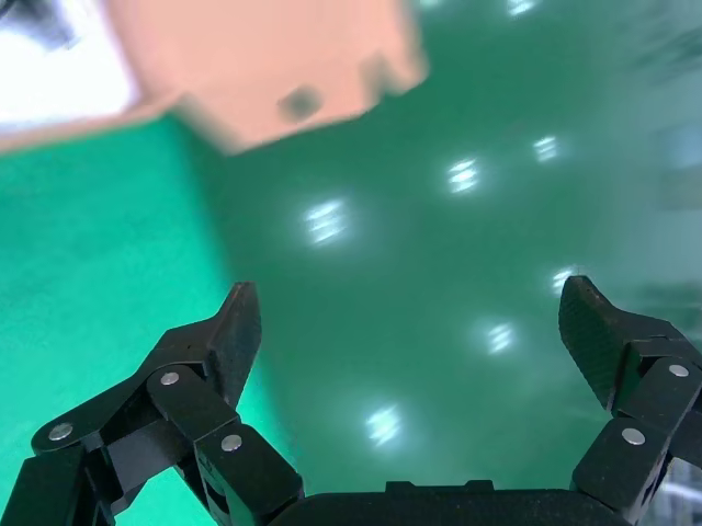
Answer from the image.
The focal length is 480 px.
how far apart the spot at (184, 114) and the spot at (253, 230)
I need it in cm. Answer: Approximately 10.4 cm
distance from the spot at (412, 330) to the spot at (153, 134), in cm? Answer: Approximately 32.4 cm
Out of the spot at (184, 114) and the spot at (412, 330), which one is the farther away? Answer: The spot at (412, 330)
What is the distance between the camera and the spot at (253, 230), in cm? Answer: Approximately 40.9 cm
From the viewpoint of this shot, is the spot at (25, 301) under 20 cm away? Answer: No
